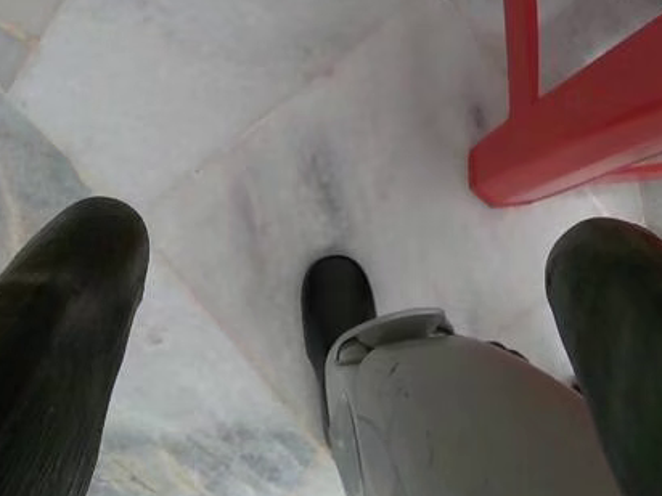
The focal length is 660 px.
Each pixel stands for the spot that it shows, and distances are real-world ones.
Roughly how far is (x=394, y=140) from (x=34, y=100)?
1.185ft

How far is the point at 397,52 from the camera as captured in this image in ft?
2.122

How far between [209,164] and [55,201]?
157 mm

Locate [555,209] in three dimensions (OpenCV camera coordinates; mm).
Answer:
(222, -39, 655)

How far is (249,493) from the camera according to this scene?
24.86 inches

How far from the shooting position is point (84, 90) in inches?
24.85

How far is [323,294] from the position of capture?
0.616 m

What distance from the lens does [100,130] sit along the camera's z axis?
63.2 cm

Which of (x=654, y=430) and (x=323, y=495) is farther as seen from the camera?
(x=323, y=495)

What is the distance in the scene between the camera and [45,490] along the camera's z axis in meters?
0.066

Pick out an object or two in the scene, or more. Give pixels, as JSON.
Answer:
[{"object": "pale grey leg shell", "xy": [490, 480]}]

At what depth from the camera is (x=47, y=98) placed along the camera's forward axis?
630 millimetres

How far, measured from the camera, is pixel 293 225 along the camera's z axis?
640 mm

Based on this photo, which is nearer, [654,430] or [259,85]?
[654,430]

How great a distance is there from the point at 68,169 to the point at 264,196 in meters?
0.197

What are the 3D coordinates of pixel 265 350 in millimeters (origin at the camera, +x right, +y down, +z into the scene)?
(-64, 99, 635)

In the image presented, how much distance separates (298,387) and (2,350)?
1.922 ft
